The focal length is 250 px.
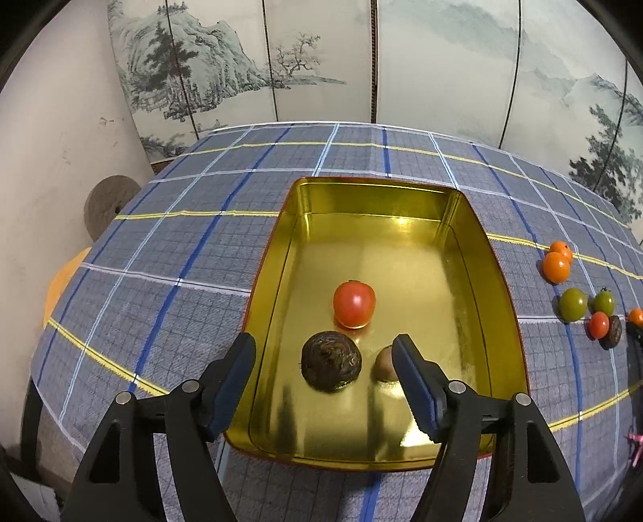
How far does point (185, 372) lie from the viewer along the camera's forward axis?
0.16 m

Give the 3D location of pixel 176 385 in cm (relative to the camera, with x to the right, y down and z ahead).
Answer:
(-11.7, 9.1, 15.7)

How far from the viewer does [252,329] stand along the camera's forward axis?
0.15 metres

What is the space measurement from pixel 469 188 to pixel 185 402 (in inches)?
15.50

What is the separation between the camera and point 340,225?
25.5 cm

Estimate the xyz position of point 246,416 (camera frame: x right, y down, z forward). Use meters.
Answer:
(-0.050, 0.096, 0.137)

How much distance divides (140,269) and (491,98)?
1.03 meters

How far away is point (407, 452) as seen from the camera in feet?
0.40

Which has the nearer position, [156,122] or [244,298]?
[244,298]

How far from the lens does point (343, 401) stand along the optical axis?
0.15 meters

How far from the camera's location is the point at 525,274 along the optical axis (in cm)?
20.5

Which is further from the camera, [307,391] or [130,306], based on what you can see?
[130,306]

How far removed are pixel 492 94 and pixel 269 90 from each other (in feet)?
2.97

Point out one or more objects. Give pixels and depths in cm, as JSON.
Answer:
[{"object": "toffee tin", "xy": [474, 249], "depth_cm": 19.2}, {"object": "dark wrinkled passion fruit", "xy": [330, 360], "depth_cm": 14.3}, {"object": "red tomato", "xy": [355, 303], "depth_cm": 16.7}, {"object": "small brown fruit", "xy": [384, 363], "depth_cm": 14.9}]

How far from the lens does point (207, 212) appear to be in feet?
0.96

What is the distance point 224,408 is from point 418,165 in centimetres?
39.6

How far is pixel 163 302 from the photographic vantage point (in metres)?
0.21

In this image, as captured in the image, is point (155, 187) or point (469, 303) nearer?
point (469, 303)
